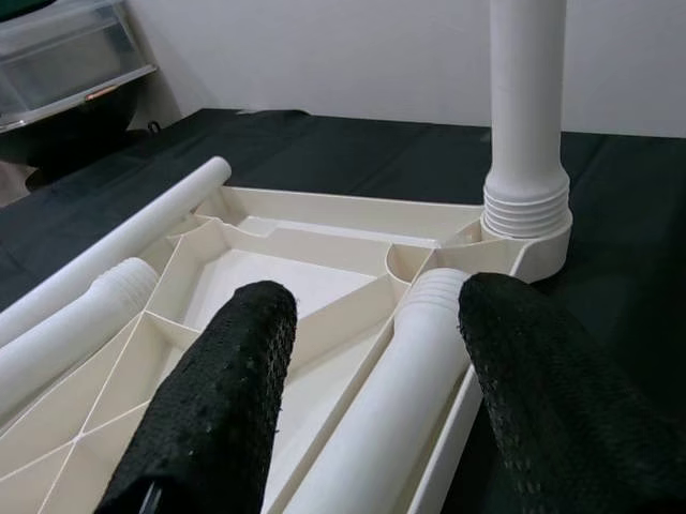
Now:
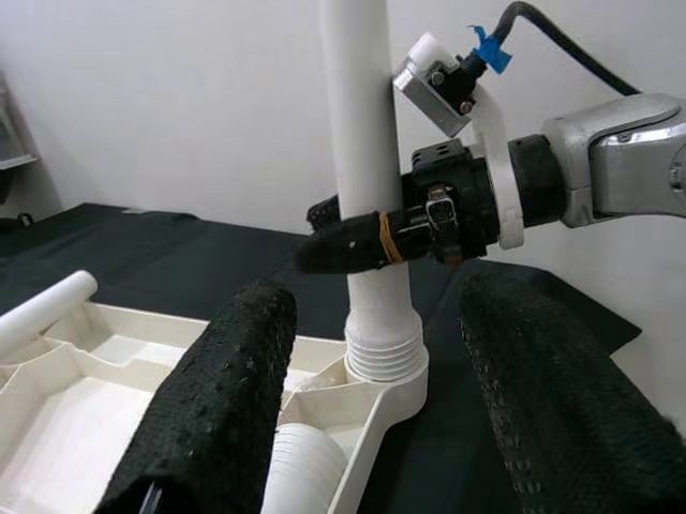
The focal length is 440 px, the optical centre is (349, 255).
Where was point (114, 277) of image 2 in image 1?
[240, 170]
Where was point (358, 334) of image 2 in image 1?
[500, 189]
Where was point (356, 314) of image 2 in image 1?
[498, 168]
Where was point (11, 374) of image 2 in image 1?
[176, 243]
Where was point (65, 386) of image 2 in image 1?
[217, 255]
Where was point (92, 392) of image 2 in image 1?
[240, 260]
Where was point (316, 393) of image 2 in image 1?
[456, 249]
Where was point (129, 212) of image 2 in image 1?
[243, 113]
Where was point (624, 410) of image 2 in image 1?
on the gripper
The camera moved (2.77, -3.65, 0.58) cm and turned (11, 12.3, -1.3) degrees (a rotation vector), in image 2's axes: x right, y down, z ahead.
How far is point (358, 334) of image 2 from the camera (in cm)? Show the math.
Match in image 1: (500, 189)
Lens distortion: small
Without the rotation = (500, 189) rotated by (-11, -12.3, 1.3) degrees = (400, 278)
Disparity in y = 278 − 334 = -56 px
Pixels from centre = 278 − 255 = 23 px
Depth = (focal length × move down − pixels from centre × move ahead) / disparity = (440 × (-3.65) − 23 × 0.58) / (-56) = (-1606 − 13.34) / (-56) = -1619.34 / (-56) = 28.9 cm
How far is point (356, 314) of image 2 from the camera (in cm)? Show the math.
Match in image 1: (498, 168)
Lens distortion: small
Without the rotation = (498, 168) rotated by (-11, -12.3, 1.3) degrees = (397, 258)
Disparity in y = 258 − 314 = -56 px
Pixels from centre = 258 − 255 = 3 px
Depth = (focal length × move down − pixels from centre × move ahead) / disparity = (440 × (-3.65) − 3 × 0.58) / (-56) = (-1606 − 1.74) / (-56) = -1607.74 / (-56) = 28.7 cm
